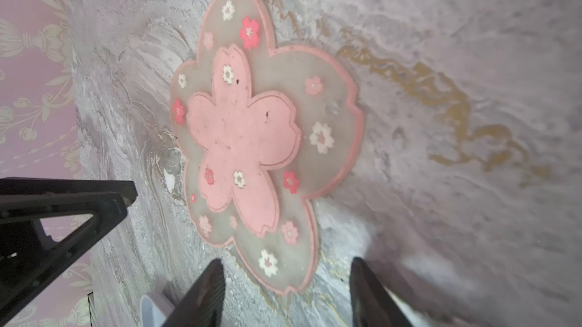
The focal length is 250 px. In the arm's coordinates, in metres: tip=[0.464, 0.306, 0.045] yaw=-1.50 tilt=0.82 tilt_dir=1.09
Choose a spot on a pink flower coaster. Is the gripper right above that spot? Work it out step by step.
Pink flower coaster: pixel (254, 142)
Going straight down, the gripper lands at: (319, 245)
Error right in the picture ≈ -0.040 m
Error up in the picture ≈ 0.042 m
Picture right, in the arm's axes = (cos(yaw), sin(yaw)) = (cos(-1.50), sin(-1.50)) = (0.071, -0.997)
Picture up, in the arm's axes = (-sin(yaw), cos(yaw)) = (0.997, 0.071)
Move = error right × picture right + error up × picture up = -0.040 × (0.071, -0.997) + 0.042 × (0.997, 0.071) = (0.039, 0.043) m
Goal = tip + move = (0.464, 0.306) + (0.039, 0.043) = (0.503, 0.349) m
Distance to move = √(0.039² + 0.043²) = 0.058 m
Lined up (within 0.02 m)? 0.058 ≥ 0.02, so no
